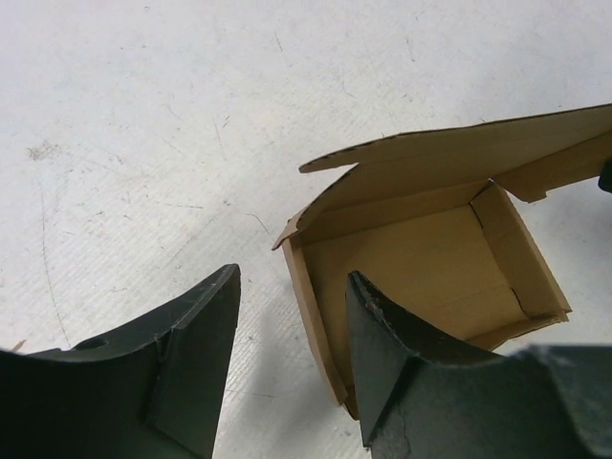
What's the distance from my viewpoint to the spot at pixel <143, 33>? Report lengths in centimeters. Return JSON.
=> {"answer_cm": 28.4}
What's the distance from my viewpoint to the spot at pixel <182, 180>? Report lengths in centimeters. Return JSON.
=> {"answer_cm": 24.4}
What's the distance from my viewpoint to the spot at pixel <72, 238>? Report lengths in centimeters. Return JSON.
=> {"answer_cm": 23.0}
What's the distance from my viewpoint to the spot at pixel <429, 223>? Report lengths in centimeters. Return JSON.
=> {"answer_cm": 23.0}
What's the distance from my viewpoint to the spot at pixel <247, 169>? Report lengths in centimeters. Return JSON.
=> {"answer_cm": 24.7}
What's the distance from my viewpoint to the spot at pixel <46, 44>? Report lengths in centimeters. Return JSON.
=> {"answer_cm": 28.0}
